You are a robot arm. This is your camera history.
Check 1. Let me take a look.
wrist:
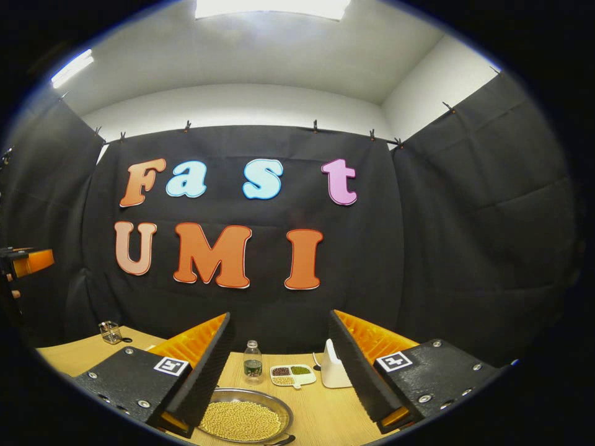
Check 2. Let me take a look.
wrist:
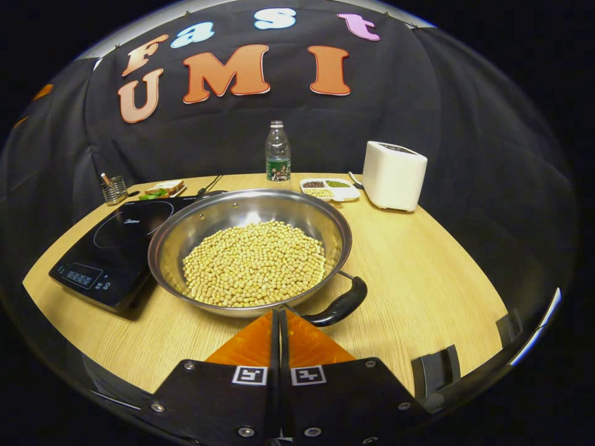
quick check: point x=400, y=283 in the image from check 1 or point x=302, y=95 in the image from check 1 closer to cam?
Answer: Point x=400, y=283 in the image from check 1
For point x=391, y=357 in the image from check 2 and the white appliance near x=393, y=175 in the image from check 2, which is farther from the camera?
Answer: The white appliance near x=393, y=175 in the image from check 2
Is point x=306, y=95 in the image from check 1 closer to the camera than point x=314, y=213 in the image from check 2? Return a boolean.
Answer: False
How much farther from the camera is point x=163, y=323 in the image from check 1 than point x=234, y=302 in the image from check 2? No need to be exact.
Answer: 0.46 metres
